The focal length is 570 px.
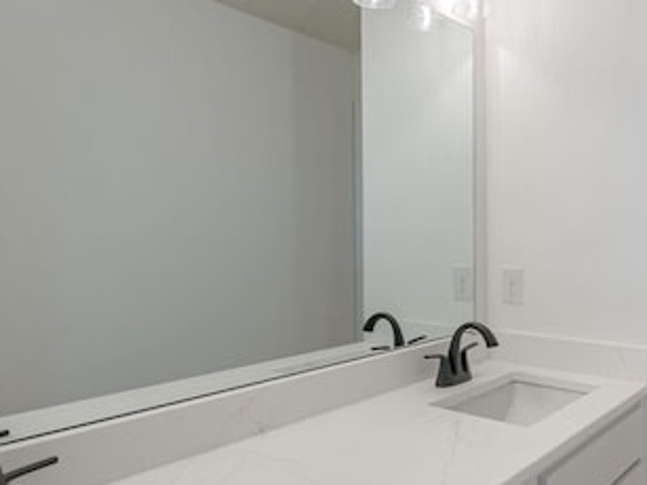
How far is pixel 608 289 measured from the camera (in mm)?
1539

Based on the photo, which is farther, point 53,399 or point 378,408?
point 378,408

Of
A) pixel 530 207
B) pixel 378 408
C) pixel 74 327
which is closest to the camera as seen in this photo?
pixel 74 327

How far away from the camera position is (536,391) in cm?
160

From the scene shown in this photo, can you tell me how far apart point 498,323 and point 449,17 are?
100 cm

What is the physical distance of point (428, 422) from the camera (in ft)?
4.14

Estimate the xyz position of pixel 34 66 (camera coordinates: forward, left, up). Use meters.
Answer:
(1.07, 0.46, 0.29)

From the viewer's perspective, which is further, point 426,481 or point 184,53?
point 184,53

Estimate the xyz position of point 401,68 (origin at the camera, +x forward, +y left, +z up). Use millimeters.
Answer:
(1665, -240, 510)

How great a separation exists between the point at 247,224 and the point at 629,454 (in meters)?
1.12

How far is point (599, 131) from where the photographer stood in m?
1.56

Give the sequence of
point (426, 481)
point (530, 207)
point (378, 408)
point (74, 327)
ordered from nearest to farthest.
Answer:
point (426, 481) → point (74, 327) → point (378, 408) → point (530, 207)

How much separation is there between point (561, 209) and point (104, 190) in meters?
1.23

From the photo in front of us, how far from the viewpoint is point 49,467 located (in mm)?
998

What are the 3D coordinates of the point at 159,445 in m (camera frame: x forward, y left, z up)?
(1.13, 0.29, -0.38)

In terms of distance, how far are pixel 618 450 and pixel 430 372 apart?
0.57 m

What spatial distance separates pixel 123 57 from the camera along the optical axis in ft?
3.82

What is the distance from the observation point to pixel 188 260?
1.27 metres

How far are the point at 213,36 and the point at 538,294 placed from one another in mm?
1169

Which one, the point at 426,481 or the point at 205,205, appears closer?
the point at 426,481

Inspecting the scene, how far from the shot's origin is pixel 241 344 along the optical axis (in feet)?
4.34

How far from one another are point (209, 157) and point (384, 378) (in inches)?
28.6

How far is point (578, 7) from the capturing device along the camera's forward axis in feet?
5.26
